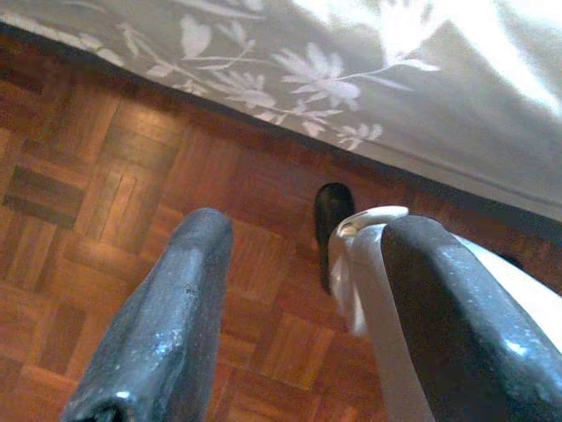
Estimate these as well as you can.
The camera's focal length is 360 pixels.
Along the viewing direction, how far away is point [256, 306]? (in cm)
About 67.9 cm from the camera.
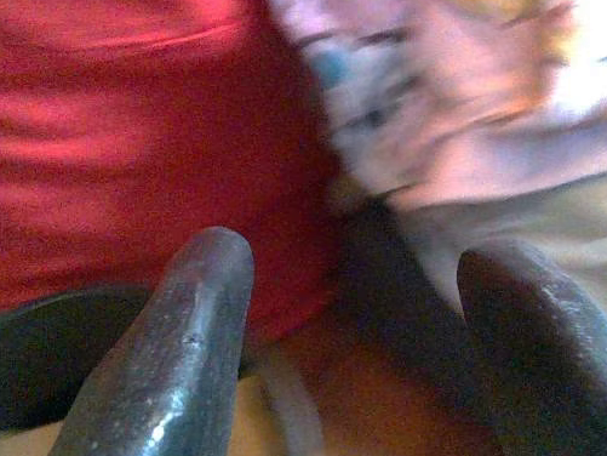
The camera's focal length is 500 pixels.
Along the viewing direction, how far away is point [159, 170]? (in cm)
About 37.6 cm from the camera.
